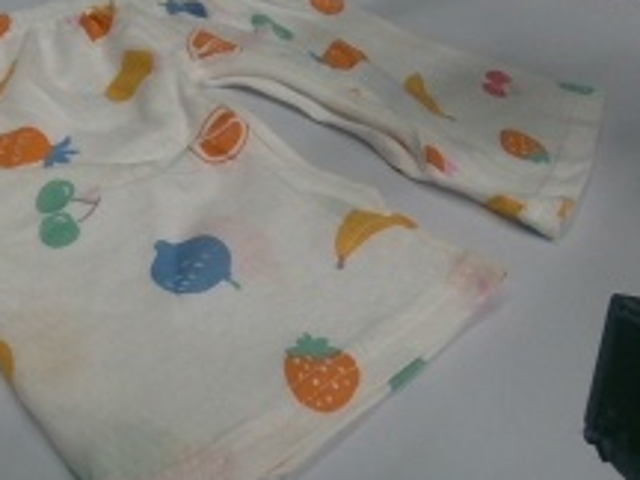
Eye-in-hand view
From the look of it, pixel [602, 25] is 19 in from the camera.
The camera sees pixel [451, 407] at a depth of 8 in.
The z-distance from the camera to pixel [226, 117] is 11 in.
Pixel [620, 200] sits 12 in from the camera.
From the lens, pixel [194, 1] is about 15 in away.
In the depth comparison of pixel [247, 478] and pixel [78, 170], the closer one is pixel [247, 478].
